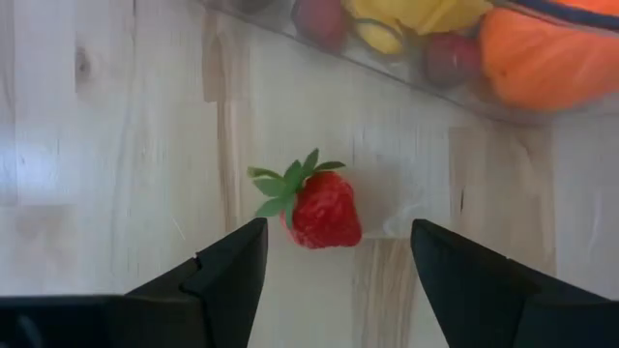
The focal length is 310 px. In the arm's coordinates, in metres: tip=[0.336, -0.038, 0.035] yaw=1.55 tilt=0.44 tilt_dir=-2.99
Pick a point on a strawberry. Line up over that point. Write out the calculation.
Strawberry: at (322, 210)
Spot straight below the gripper: (340, 228)
Gap right in the image ≈ -0.006 m
Gap up in the image ≈ 0.007 m
Image right, in the arm's axes = (cos(yaw), sin(yaw)) = (cos(1.55), sin(1.55)) = (0.021, 1.000)
Image up, in the arm's axes = (-sin(yaw), cos(yaw)) = (-1.000, 0.021)
Move = gap right × image right + gap up × image up = -0.006 × (0.021, 1.000) + 0.007 × (-1.000, 0.021) = (-0.007, -0.006) m
New position = tip + move = (0.336, -0.038) + (-0.007, -0.006) = (0.329, -0.044) m
Distance to move = √((-0.007)² + (-0.006)²) = 0.009 m
Lined up before moving (within 0.02 m)? 0.009 < 0.02, so yes
